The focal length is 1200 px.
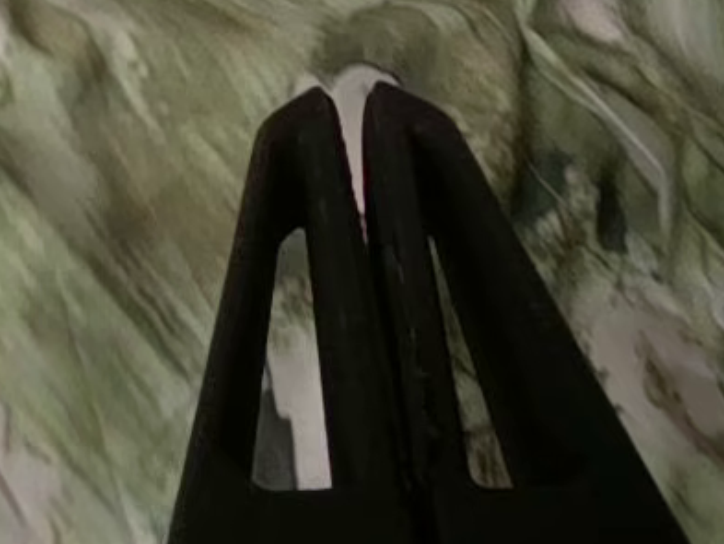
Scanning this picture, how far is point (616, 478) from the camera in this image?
0.285 ft

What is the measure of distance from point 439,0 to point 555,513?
23.2cm

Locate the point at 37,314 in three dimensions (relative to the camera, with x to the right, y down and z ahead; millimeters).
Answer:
(-65, 9, 233)

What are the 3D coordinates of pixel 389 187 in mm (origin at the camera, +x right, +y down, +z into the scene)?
(2, -8, 113)

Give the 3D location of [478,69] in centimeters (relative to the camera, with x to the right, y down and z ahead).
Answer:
(2.8, -5.1, 29.9)

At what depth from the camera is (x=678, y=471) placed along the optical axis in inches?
11.86

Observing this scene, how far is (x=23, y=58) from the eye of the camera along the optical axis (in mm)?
242

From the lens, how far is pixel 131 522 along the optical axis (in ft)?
0.778

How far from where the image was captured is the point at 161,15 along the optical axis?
26.1cm

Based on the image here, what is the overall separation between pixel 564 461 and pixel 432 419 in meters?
0.010

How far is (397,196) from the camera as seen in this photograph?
0.112 metres

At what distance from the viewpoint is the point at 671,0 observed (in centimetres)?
35.4

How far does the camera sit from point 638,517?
8.4 centimetres

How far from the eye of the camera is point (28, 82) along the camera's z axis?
0.795ft
